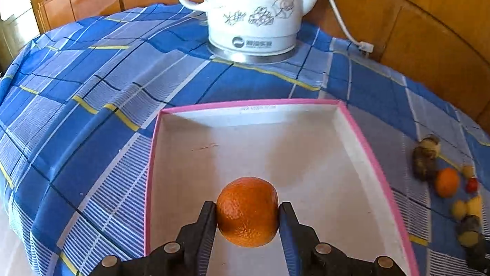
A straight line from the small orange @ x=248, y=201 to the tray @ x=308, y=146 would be 5 inches long.
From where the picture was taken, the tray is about 8 inches away.
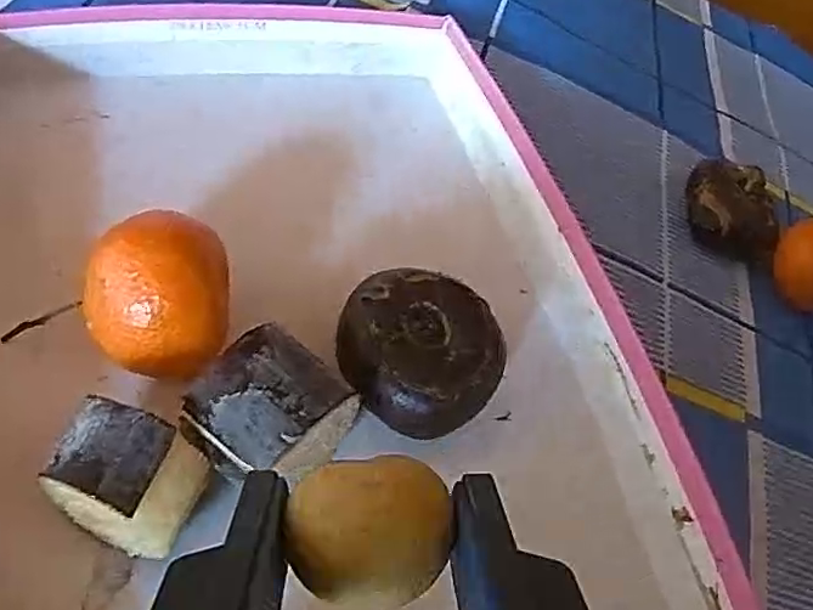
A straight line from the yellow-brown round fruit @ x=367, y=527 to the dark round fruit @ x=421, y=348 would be 3 inches long.
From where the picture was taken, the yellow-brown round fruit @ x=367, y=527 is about 4 inches away.
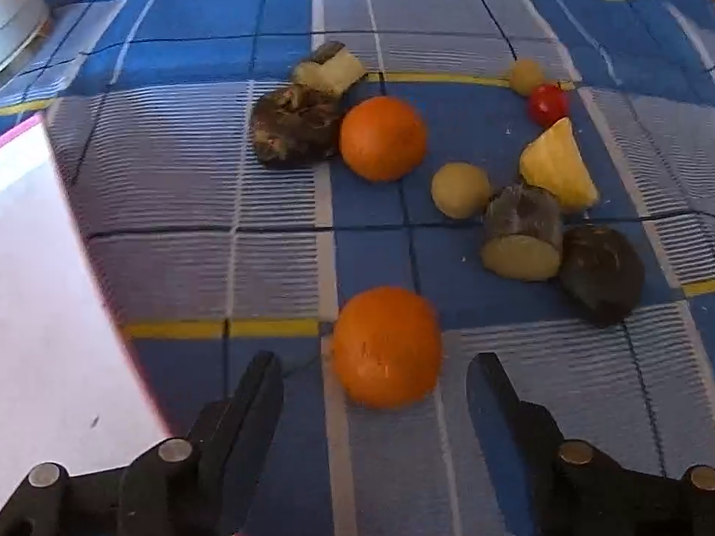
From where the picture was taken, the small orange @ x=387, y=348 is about 6 inches away.
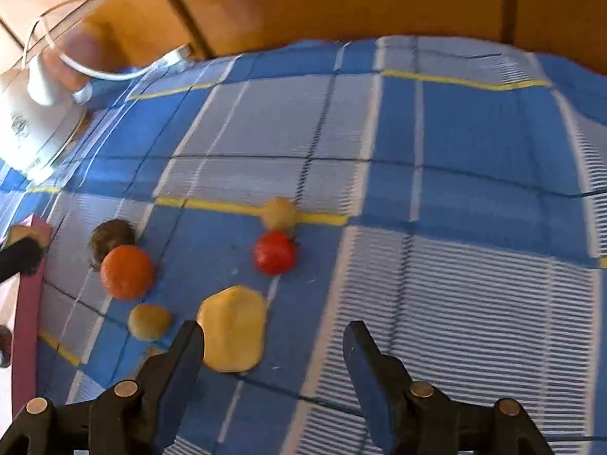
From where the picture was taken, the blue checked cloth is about 7 inches away.
